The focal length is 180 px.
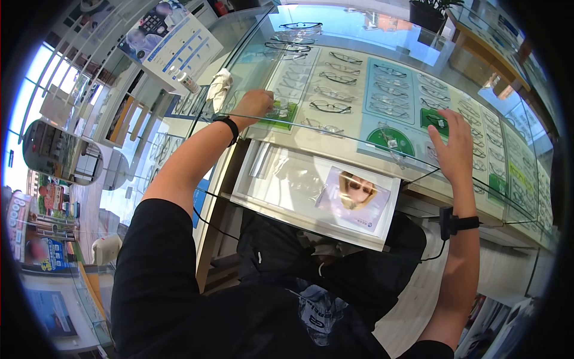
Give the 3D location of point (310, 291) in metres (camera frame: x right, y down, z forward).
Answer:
(0.057, 0.248, 0.373)

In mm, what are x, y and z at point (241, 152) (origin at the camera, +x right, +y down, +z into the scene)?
(-154, -111, 619)

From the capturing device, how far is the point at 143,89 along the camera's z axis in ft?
4.60

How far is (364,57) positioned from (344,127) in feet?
1.17

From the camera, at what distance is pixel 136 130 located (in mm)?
1845

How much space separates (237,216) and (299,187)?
0.34 meters

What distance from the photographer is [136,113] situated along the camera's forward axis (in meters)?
1.80

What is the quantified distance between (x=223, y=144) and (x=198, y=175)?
0.318ft

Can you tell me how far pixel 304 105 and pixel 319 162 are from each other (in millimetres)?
203

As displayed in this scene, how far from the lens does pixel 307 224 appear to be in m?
0.53

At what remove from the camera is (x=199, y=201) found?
60.9cm

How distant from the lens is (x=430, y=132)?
0.860 ft

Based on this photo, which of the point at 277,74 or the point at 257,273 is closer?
the point at 257,273

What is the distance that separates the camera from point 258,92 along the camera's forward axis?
0.47 meters

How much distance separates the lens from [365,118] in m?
0.51

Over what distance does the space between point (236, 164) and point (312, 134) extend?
274mm

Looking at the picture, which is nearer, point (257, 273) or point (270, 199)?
point (257, 273)

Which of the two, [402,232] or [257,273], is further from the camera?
[402,232]

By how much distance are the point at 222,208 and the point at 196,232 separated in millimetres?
135

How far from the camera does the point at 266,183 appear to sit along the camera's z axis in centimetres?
62.7

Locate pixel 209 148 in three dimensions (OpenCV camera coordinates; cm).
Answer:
(-14.6, -7.0, 32.5)
